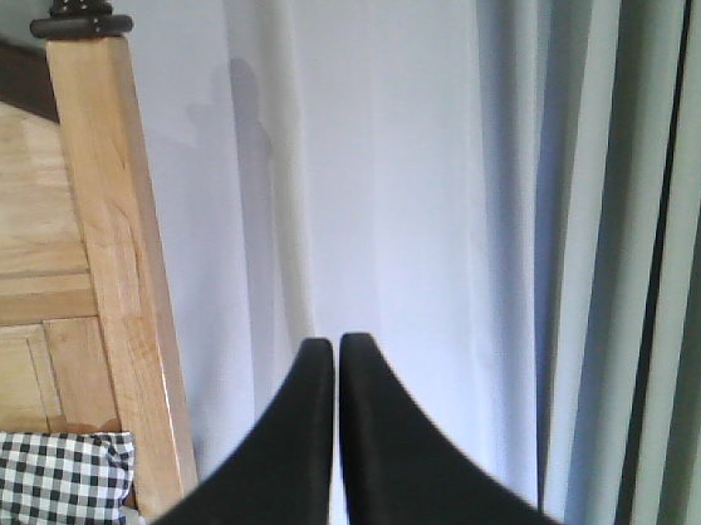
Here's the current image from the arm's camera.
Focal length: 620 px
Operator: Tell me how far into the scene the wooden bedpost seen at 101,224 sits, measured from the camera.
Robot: Its depth is about 643 mm.
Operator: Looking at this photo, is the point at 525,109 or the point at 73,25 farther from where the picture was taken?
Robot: The farther one is the point at 525,109.
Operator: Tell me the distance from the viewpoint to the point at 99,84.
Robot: 587 mm, roughly.
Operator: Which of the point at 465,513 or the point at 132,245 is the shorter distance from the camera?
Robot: The point at 465,513 is in front.
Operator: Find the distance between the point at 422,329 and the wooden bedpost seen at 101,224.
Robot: Roughly 412 mm.
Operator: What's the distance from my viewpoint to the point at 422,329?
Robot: The depth is 815 mm.
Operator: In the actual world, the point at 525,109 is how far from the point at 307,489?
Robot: Best guess: 786 mm.
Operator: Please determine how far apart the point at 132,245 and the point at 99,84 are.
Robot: About 168 mm, straight-line.
